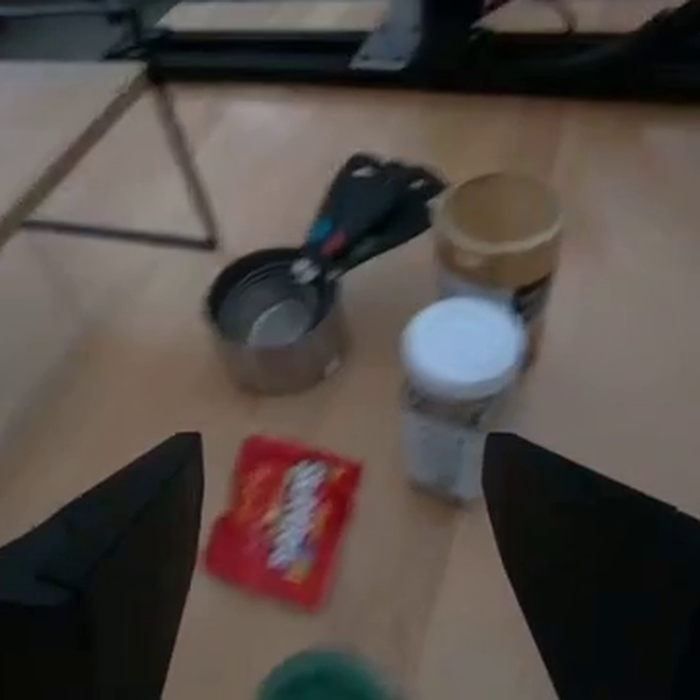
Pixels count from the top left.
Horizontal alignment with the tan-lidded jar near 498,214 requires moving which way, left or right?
right

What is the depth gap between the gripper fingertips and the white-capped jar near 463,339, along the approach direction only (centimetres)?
14

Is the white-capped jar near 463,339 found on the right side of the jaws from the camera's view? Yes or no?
Yes.

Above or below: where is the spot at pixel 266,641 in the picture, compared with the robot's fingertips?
Below.

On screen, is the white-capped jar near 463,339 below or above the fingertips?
Above.

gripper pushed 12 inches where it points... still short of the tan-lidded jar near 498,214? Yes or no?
No.

